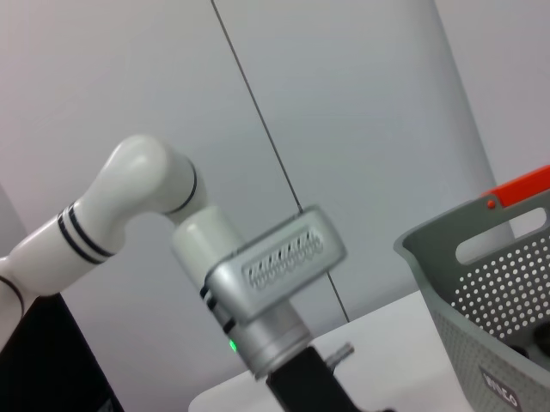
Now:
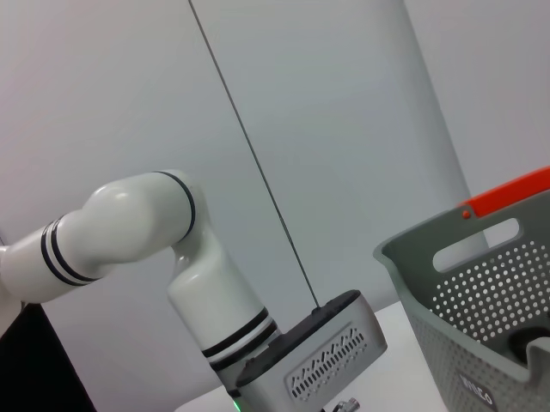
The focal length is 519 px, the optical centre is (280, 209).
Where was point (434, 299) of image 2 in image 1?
[456, 292]
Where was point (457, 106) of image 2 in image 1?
[482, 89]
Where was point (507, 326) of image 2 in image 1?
[532, 319]
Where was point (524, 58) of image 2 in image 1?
out of view
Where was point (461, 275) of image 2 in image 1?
[485, 267]
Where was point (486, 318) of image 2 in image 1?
[511, 311]
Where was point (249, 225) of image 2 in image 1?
[266, 214]
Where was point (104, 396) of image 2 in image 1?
[124, 384]
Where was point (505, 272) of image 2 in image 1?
[531, 263]
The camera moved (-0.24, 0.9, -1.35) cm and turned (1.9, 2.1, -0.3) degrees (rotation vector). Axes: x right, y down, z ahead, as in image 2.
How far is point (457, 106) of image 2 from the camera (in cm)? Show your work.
Match in image 1: (482, 89)
Lens distortion: small
Corrected for the turn = (482, 89) rotated by (-1.9, -2.1, 0.3) degrees = (460, 109)
Disparity in x = 460 - 457 = 3 px, too small to triangulate
Estimated depth ≈ 79.4 cm
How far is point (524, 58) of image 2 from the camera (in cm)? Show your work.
Match in image 1: out of view, so can't triangulate
Estimated depth ≈ 71.7 cm
